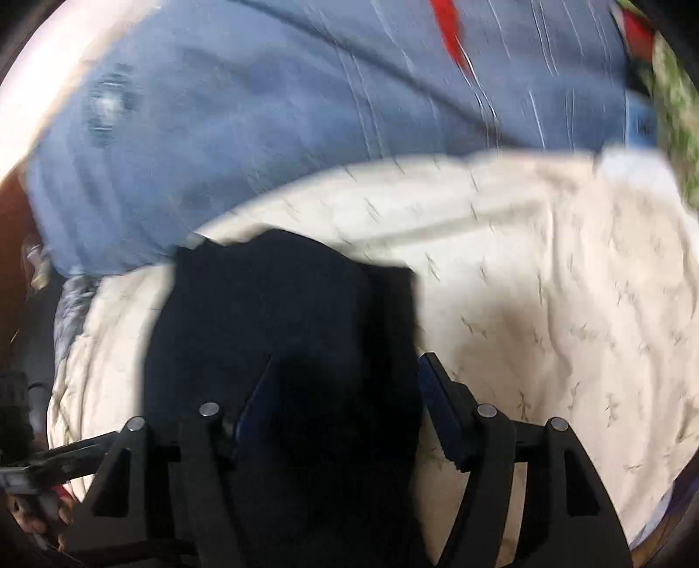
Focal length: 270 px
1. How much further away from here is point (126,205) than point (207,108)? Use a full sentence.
From the camera, point (126,205) is more distant than point (207,108) by 0.071 m.
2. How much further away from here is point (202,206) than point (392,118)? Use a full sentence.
From the camera, point (202,206) is more distant than point (392,118) by 0.079 m.
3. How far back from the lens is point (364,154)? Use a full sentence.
Point (364,154) appears at a camera distance of 0.320 m.
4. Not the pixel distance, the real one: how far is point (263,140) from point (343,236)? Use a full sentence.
Point (343,236) lies at a distance from point (263,140) of about 0.181 m.
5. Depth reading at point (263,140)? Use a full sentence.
Looking through the camera, point (263,140) is about 0.311 m away.
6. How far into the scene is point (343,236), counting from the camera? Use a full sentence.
The distance between the camera and point (343,236) comes out to 0.286 m.
